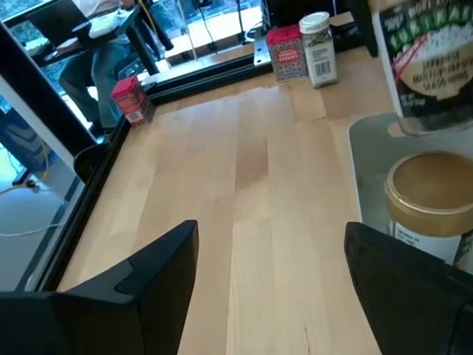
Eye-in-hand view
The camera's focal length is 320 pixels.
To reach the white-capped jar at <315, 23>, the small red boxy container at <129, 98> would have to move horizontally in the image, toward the right.
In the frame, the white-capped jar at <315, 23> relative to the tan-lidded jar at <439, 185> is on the left.
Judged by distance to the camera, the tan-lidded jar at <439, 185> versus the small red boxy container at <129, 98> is closer.
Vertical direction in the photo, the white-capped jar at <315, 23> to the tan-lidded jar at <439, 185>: down.
